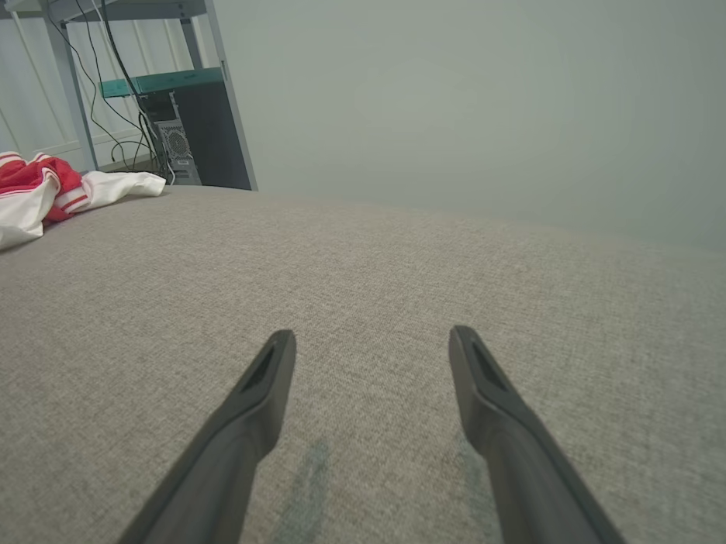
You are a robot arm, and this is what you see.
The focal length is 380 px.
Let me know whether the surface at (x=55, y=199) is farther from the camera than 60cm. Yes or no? no
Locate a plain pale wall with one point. (x=531, y=112)
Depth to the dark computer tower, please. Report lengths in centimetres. It's roughly 155.1cm from the lens.
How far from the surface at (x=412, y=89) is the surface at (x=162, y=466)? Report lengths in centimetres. It comes to 59.2cm.
